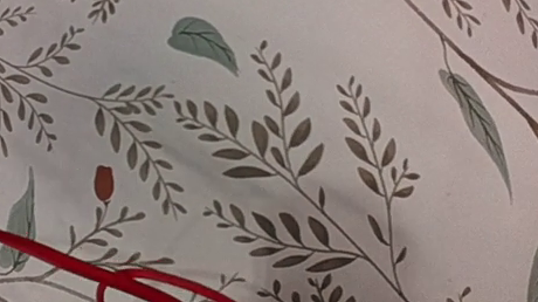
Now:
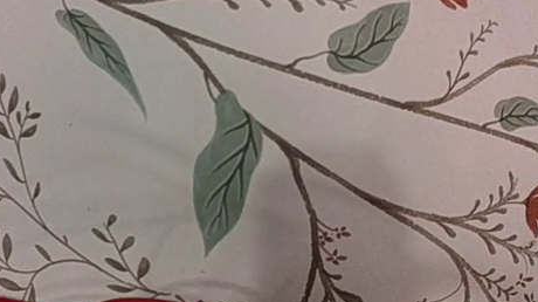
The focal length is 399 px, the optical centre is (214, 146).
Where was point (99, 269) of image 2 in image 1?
out of view
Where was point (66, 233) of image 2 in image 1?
[420, 301]
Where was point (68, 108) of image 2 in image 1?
[448, 177]
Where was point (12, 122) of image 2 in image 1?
[385, 177]
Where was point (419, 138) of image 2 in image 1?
out of view
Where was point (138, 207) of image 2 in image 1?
[490, 282]
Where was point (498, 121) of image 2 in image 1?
out of view
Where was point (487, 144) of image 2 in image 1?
out of view
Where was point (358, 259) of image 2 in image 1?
out of view
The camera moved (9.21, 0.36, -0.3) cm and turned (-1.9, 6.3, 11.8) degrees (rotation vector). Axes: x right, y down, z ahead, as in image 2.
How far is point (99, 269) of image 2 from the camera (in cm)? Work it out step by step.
In image 1: out of view, so can't triangulate
Estimated depth ~ 10.0 cm
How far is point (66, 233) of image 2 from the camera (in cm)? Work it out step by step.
In image 1: (420, 301)
Lens distortion: too large to triangulate
Estimated depth ~ 10.2 cm
